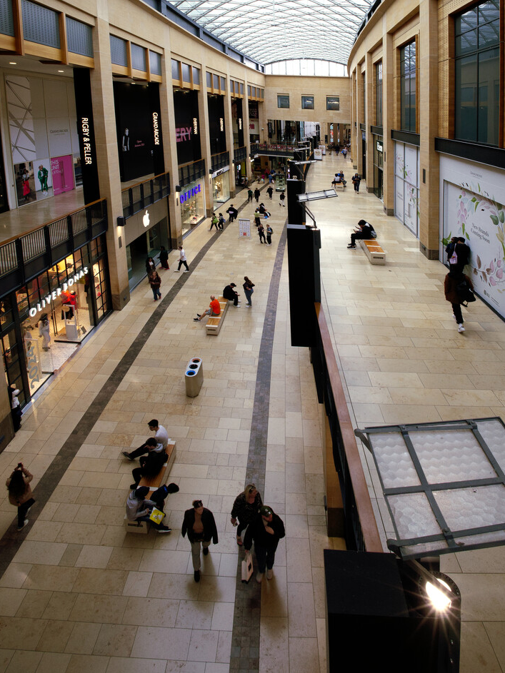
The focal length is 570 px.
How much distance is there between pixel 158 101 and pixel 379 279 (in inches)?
663

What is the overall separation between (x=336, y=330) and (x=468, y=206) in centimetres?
701

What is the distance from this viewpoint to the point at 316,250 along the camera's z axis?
11.0m

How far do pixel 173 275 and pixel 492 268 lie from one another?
14735 mm

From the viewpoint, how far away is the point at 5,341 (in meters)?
13.4

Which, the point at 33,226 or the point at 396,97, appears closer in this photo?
the point at 33,226

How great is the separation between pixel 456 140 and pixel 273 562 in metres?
14.5

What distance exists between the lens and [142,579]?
8687 millimetres

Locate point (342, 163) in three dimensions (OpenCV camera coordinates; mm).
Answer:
(10587, -20431, 66212)

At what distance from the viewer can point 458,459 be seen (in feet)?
14.8

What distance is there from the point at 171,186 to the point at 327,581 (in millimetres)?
29200

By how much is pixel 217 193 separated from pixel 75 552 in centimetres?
4166

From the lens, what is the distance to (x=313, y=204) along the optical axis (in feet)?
117

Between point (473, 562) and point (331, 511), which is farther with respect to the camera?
point (331, 511)

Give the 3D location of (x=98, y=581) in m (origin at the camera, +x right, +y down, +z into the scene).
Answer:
(-2.33, 3.72, 8.69)

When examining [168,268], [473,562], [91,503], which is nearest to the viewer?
[473,562]

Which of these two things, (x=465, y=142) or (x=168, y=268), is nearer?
(x=465, y=142)

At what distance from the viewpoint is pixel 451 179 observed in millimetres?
19000

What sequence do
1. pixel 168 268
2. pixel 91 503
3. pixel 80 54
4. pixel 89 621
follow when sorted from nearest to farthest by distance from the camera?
pixel 89 621 < pixel 91 503 < pixel 80 54 < pixel 168 268

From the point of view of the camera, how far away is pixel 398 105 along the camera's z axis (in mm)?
28815

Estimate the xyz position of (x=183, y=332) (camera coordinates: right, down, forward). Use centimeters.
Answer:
(-233, -15, 1903)

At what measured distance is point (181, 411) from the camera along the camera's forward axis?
1382cm

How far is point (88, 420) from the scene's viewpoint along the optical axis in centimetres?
1360
